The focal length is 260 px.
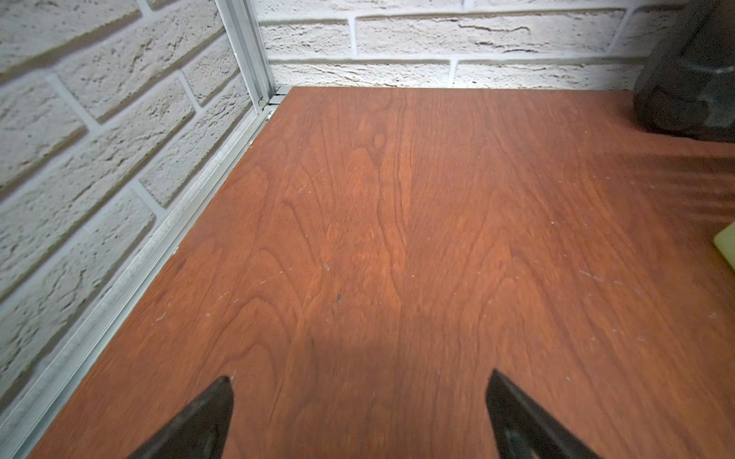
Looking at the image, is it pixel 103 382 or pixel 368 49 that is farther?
pixel 368 49

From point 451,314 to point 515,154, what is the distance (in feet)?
0.595

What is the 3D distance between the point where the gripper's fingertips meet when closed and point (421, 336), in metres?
0.074

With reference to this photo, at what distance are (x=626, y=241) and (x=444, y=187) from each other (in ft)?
0.444

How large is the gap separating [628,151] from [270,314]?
0.348 m

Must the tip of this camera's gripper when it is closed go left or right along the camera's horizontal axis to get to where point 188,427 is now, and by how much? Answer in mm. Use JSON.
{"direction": "left", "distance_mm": 47}

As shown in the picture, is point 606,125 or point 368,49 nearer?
point 606,125

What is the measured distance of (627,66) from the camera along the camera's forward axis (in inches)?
13.02

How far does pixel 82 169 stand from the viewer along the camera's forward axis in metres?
0.208

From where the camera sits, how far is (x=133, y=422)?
0.477 feet

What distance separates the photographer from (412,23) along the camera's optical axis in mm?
345

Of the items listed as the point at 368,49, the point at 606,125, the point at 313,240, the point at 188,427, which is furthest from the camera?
the point at 368,49

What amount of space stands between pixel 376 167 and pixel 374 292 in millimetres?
131

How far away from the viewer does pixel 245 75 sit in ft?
1.258

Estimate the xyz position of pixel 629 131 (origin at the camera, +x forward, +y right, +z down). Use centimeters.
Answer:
(26.4, 27.3, -9.8)

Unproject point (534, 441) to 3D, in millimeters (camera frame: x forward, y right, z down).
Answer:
(68, 46, 52)

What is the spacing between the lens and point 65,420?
0.492 feet

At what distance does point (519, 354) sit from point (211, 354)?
188mm

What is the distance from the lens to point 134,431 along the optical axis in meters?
0.143

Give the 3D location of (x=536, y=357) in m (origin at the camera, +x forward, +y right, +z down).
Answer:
(0.148, 0.100, 0.067)

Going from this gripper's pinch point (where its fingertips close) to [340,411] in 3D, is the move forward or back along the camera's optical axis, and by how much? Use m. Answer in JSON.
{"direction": "forward", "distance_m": 0.044}

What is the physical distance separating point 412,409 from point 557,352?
0.090 metres

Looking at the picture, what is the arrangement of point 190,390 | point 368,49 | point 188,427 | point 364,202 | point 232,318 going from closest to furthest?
point 188,427
point 190,390
point 232,318
point 364,202
point 368,49

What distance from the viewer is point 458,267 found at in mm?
187

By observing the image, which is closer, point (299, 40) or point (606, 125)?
point (606, 125)

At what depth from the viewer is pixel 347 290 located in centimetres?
18.3

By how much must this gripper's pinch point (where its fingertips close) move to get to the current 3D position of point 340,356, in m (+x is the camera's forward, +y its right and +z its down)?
(0.061, -0.014, 0.020)
